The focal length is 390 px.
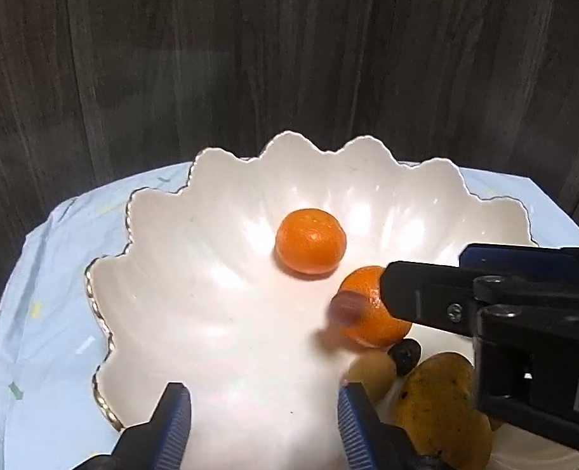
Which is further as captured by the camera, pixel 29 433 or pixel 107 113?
pixel 107 113

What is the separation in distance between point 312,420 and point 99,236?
8.07 inches

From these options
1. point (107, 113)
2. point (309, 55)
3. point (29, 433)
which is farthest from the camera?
point (309, 55)

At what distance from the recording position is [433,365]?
0.585 ft

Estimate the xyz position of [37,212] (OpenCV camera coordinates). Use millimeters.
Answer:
(-253, -31, 336)

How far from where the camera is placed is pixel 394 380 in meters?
0.189

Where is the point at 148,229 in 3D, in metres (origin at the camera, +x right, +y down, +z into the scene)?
(-0.076, -0.004, 0.204)

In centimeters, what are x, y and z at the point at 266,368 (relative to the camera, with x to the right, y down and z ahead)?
(-1.2, 7.1, 20.0)

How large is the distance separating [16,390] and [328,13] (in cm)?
54.8

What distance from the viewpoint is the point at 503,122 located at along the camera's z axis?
46.2cm

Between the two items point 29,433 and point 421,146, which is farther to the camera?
point 421,146

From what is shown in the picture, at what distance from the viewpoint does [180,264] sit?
0.718ft

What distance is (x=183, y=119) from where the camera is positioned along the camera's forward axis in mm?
420

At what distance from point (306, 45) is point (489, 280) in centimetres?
48.7

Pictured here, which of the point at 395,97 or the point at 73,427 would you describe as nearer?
the point at 73,427

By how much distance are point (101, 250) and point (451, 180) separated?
26.4cm

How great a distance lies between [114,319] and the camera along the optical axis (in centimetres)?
15.2

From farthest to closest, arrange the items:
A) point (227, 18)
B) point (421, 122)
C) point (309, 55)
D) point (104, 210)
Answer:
point (421, 122) → point (309, 55) → point (227, 18) → point (104, 210)

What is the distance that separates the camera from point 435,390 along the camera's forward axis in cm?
16.3

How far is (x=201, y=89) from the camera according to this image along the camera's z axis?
0.414m

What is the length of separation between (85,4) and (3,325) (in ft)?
0.903

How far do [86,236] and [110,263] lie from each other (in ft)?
0.415

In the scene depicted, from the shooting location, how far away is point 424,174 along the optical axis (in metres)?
0.284
